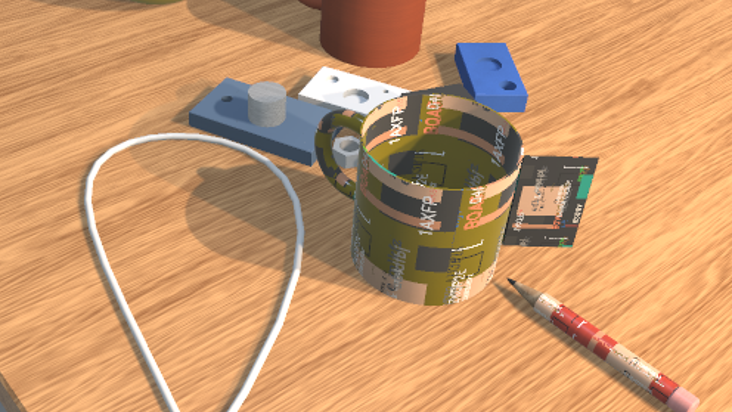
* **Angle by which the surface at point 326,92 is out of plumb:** 89°
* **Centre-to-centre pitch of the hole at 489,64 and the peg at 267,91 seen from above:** 171 millimeters
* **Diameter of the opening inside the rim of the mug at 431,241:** 81 millimeters
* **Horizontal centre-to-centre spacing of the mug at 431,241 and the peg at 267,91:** 145 millimeters
